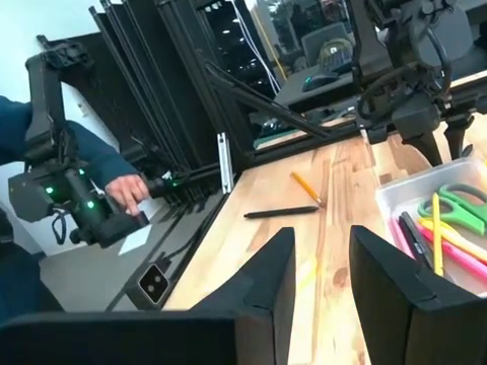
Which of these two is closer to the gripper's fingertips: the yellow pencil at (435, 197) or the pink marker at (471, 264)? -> pink marker
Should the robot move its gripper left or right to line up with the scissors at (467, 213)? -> right
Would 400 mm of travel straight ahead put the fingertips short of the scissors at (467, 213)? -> nope
